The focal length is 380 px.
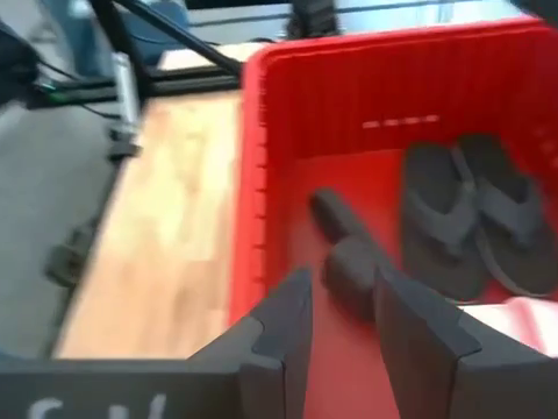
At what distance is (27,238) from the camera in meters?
1.903

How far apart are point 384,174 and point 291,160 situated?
0.156 m

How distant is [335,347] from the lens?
456 mm

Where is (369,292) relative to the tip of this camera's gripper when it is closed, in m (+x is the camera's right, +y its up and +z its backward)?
(0.086, -0.078, -0.327)

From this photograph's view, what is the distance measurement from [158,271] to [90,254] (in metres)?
0.126

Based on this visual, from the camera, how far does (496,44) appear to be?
490 mm

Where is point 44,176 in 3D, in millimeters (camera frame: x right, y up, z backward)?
(-1283, 182, -2184)

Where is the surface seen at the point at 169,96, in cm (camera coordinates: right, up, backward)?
(-23.9, 24.9, -85.5)

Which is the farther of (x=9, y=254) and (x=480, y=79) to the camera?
(x=9, y=254)

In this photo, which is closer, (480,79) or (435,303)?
(435,303)

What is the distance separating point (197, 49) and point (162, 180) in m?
0.292

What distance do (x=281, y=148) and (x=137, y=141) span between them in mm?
340

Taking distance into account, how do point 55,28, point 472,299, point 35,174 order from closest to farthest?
1. point 472,299
2. point 55,28
3. point 35,174

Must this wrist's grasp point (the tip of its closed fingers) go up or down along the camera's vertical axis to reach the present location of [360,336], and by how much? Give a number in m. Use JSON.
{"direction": "down", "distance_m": 0.138}

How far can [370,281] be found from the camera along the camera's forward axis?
436mm

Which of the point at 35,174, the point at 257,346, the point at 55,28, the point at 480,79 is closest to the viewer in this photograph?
the point at 257,346

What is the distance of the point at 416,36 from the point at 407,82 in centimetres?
6.5

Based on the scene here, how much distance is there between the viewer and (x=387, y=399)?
0.411 m

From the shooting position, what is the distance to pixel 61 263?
0.549 m

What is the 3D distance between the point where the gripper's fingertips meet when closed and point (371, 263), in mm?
355

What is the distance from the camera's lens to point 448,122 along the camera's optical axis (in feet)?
1.939

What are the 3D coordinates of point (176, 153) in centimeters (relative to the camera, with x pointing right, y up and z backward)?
(-19.2, 10.6, -73.1)

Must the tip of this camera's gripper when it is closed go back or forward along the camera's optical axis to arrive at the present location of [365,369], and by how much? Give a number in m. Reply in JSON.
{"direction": "forward", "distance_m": 0.327}

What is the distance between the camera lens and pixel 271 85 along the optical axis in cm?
51.9

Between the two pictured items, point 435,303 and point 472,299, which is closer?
point 435,303

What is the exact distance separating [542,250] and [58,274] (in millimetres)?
649

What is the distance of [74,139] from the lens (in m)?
2.350
